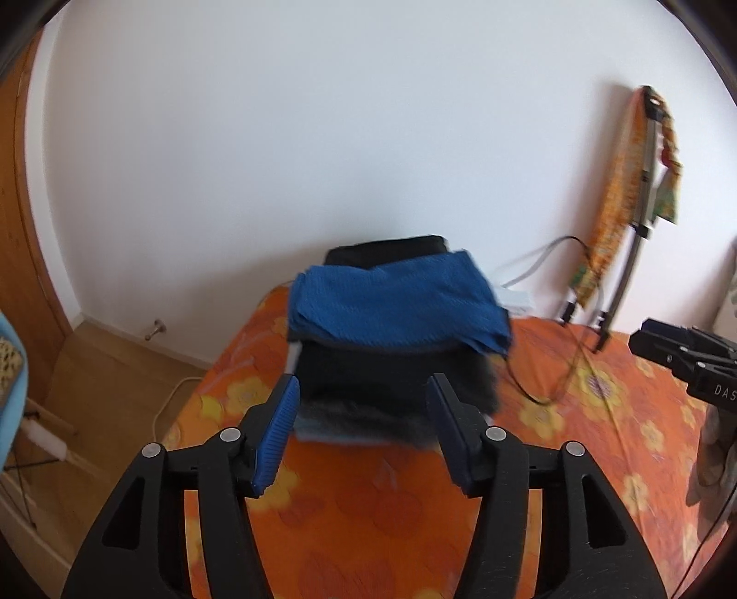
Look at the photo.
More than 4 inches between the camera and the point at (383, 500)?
Yep
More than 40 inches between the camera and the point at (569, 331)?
Nope
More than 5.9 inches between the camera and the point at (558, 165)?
Yep
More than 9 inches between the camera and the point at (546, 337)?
Yep
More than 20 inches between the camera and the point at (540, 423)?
Nope
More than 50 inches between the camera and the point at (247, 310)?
Nope
